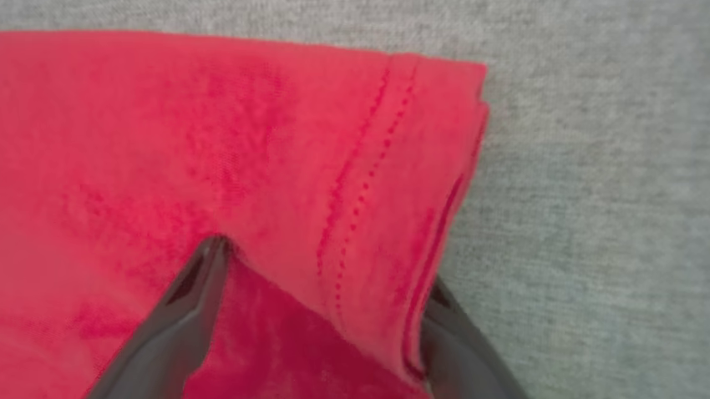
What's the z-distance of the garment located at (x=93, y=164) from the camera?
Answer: Approx. 0.108 metres
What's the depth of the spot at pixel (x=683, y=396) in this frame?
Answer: Approx. 0.089 metres
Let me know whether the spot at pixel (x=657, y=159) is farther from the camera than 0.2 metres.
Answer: No
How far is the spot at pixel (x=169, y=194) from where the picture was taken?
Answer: Approx. 0.104 metres
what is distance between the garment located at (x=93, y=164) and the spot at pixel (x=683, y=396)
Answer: Approx. 0.151 metres
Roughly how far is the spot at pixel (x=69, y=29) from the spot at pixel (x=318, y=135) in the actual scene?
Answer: Approx. 0.084 metres
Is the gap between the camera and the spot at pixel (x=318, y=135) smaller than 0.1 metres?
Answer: Yes
